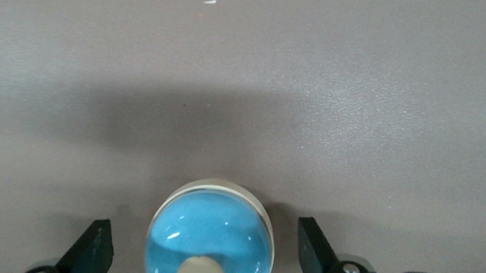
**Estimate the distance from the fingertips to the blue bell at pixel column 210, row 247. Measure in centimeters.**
~3.1 centimeters.

